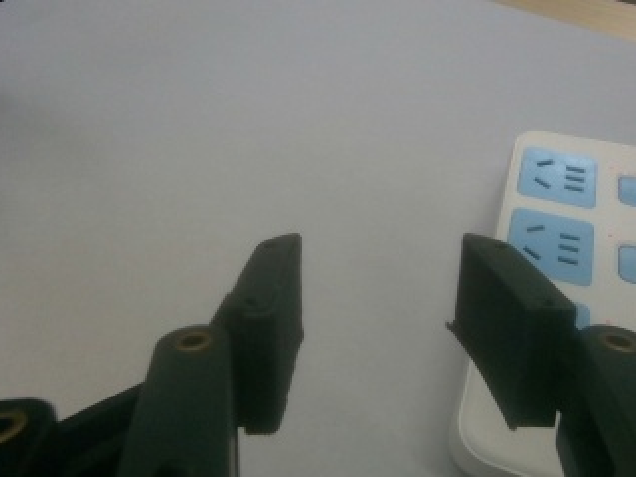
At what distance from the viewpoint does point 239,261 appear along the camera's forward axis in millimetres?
226

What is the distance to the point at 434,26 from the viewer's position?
335 millimetres

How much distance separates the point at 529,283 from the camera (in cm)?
7.6

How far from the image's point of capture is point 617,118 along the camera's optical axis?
0.253 m

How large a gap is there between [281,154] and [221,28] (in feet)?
0.564

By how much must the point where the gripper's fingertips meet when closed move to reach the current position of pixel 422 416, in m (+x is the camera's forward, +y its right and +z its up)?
(0.059, 0.026, -0.065)

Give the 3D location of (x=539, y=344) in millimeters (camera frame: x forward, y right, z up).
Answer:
(68, 36, -17)

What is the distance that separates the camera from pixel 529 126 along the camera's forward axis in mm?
258

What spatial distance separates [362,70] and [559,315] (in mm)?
279

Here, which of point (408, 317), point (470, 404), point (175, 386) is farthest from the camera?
point (408, 317)

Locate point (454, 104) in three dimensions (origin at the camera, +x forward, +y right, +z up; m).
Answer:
(0.278, 0.090, 0.088)

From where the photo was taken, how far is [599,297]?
15.9 cm

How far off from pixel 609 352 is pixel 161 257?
0.214 metres

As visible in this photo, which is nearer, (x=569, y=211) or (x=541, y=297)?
(x=541, y=297)

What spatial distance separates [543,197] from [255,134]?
178 mm

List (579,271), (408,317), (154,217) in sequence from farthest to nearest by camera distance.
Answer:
(154,217) → (408,317) → (579,271)

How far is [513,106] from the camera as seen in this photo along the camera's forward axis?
0.270 metres

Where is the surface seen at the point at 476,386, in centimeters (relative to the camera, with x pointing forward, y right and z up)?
(14.6, 5.5, -5.1)

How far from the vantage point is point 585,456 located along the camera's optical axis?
61 millimetres

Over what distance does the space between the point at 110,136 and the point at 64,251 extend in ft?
0.310

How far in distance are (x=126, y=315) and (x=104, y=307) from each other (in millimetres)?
14

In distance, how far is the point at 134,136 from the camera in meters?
0.298

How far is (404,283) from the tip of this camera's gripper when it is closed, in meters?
0.099

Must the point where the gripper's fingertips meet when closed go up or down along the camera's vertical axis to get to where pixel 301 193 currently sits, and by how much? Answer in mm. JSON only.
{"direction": "up", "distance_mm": 32}

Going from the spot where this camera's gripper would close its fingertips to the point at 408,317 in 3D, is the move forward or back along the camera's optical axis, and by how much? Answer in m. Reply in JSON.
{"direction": "forward", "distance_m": 0.084}

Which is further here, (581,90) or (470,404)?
(581,90)

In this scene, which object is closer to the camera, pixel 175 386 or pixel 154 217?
pixel 175 386
